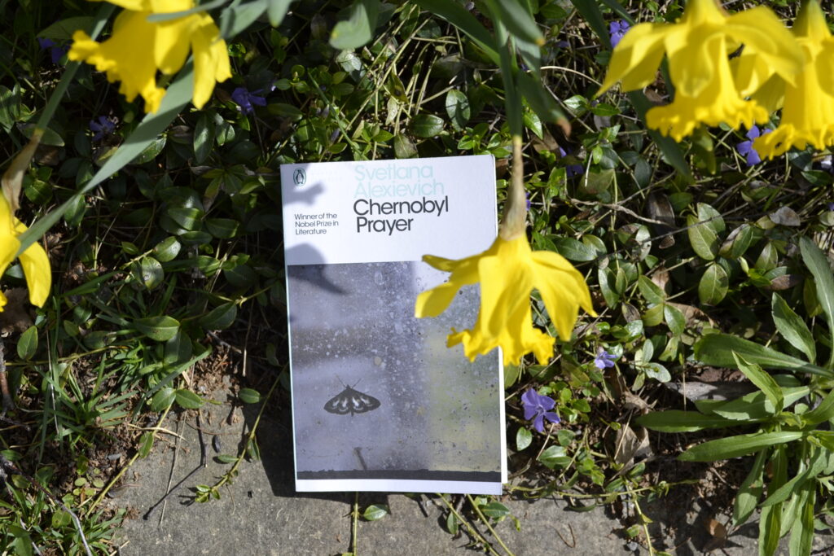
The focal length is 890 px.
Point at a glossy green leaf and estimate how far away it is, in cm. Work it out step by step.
Position in the image: (738, 446)
Edge pixels: (678, 457), (803, 432)
Apparent size = √((803 − 678)² + (457 − 432)²) = 127 px
True size ≈ 7.8 cm
Depth = focal length × true size ÷ apparent size = 890 × 7.8 ÷ 127 = 54.7 cm
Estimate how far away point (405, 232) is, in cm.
56.3
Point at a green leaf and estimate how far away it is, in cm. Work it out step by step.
Position in the image: (125, 150)
Edge pixels: (18, 252), (200, 7)
Apparent size = √((200 − 18)² + (252 − 7)²) = 305 px
True size ≈ 14.2 cm
Depth = focal length × true size ÷ apparent size = 890 × 14.2 ÷ 305 = 41.4 cm
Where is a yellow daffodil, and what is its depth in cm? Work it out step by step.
Position in the image: (510, 286)
Edge pixels: (505, 363), (520, 137)
Apparent size = √((520 − 505)² + (363 − 137)²) = 226 px
True size ≈ 10.3 cm
Depth = focal length × true size ÷ apparent size = 890 × 10.3 ÷ 226 = 40.6 cm
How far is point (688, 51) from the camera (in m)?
0.380
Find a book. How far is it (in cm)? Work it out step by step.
Position in the image: (376, 333)
Edge pixels: (376, 163), (401, 490)
Apparent size = √((401 − 376)² + (490 − 163)²) = 328 px
True size ≈ 21.1 cm
Depth = focal length × true size ÷ apparent size = 890 × 21.1 ÷ 328 = 57.3 cm
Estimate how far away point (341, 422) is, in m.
0.584
